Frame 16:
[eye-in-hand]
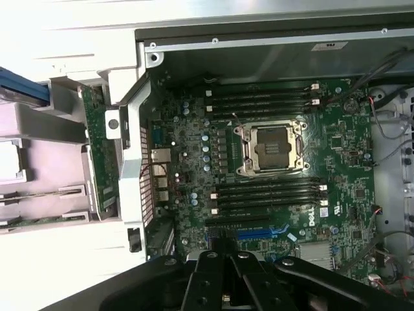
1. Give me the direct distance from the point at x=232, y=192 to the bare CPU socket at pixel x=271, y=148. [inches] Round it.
About 3 inches.
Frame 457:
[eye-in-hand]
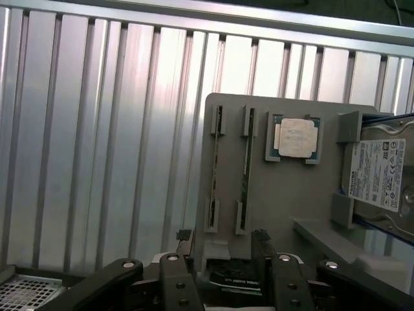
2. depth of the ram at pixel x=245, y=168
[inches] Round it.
About 12 inches.
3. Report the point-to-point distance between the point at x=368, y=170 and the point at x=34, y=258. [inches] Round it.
About 16 inches.
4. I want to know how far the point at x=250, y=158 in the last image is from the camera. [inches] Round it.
About 11 inches.
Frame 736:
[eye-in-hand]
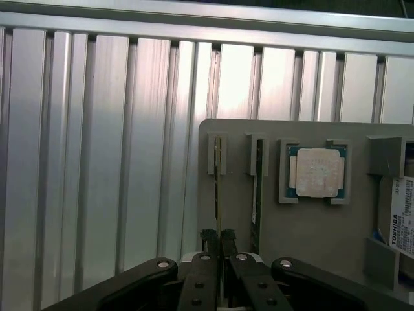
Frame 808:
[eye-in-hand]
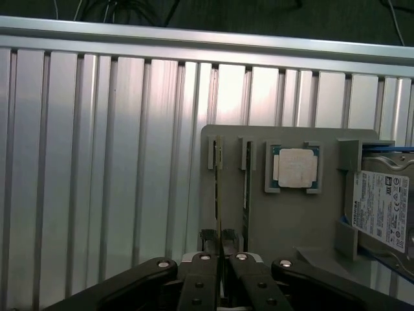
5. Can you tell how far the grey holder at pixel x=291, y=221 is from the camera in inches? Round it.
About 12 inches.
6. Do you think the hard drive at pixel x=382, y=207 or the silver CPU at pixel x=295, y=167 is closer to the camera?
The hard drive.
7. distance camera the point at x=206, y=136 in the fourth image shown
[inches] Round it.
About 12 inches.
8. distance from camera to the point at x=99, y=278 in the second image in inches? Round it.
About 3 inches.
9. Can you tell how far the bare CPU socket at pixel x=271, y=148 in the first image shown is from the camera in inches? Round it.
About 14 inches.
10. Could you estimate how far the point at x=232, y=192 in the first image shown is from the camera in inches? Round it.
About 14 inches.
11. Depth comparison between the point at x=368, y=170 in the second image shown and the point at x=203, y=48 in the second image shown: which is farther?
The point at x=203, y=48 in the second image shown.
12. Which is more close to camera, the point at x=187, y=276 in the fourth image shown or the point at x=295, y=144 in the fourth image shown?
The point at x=187, y=276 in the fourth image shown.
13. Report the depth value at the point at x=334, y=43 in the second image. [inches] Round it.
About 12 inches.
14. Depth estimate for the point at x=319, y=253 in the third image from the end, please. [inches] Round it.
About 12 inches.
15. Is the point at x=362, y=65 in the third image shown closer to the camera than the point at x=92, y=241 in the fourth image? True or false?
True.
